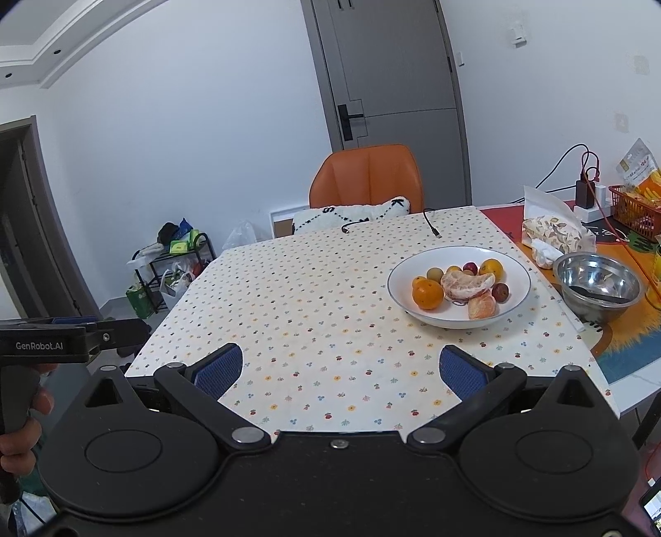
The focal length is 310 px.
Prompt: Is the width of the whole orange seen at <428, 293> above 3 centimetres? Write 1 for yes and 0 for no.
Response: 1

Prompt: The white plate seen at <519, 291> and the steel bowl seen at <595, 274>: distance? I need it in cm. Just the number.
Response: 14.3

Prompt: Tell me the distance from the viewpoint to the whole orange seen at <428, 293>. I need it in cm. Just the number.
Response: 40.2

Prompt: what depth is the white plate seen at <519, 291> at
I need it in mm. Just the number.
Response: 373

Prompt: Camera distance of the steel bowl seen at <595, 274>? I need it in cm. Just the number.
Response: 34.8

